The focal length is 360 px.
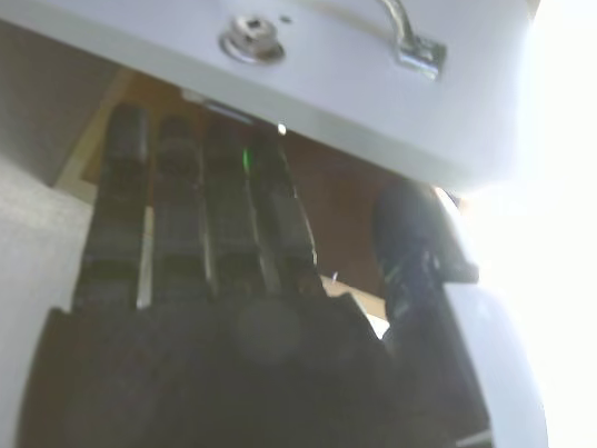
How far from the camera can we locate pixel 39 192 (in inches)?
9.09

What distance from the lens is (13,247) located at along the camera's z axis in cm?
22.3

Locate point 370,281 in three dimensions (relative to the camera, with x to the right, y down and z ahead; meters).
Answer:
(0.046, 0.037, 0.223)

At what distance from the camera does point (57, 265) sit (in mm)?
267

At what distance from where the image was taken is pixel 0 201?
0.205 metres

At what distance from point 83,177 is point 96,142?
2.5 cm

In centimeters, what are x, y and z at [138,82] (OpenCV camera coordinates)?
(-11.1, -9.8, 25.5)

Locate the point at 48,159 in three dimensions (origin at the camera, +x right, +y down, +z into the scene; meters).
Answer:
(-0.159, -0.041, 0.229)

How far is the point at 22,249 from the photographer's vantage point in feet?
0.757

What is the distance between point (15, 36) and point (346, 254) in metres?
0.211

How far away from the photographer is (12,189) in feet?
0.690

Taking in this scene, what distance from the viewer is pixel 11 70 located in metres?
0.186

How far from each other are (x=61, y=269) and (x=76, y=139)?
102 mm

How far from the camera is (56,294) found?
0.275 m

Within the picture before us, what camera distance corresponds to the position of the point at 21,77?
0.631 ft
